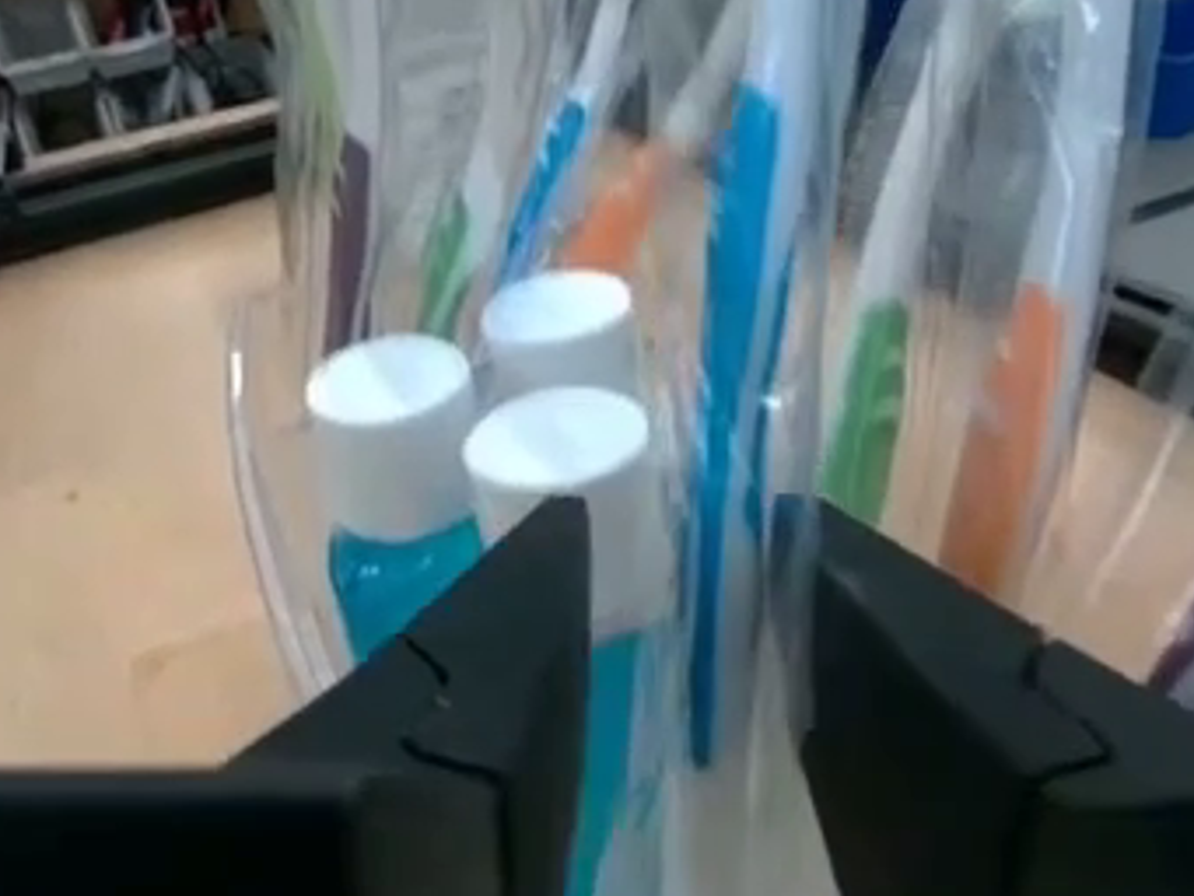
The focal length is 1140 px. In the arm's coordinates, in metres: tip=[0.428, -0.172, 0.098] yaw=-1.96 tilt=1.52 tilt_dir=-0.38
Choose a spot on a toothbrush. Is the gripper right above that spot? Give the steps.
Toothbrush: pixel (747, 236)
Spot straight below the gripper: (679, 560)
Error right in the image: about 0.010 m
Error up in the image: about 0.003 m
Image right, in the arm's axes = (cos(yaw), sin(yaw)) = (cos(-1.96), sin(-1.96)) = (-0.379, -0.925)
Image up, in the arm's axes = (-sin(yaw), cos(yaw)) = (0.925, -0.379)
Move = error right * image right + error up * image up = 0.010 * (-0.379, -0.925) + 0.003 * (0.925, -0.379) = (-0.001, -0.010) m
Target = tip + move = (0.428, -0.172) + (-0.001, -0.010) = (0.427, -0.182) m
Length of the move = sqrt((-0.001)^2 + (-0.010)^2) = 0.010 m
Lined up (within 0.02 m)? 0.010 < 0.02, so yes
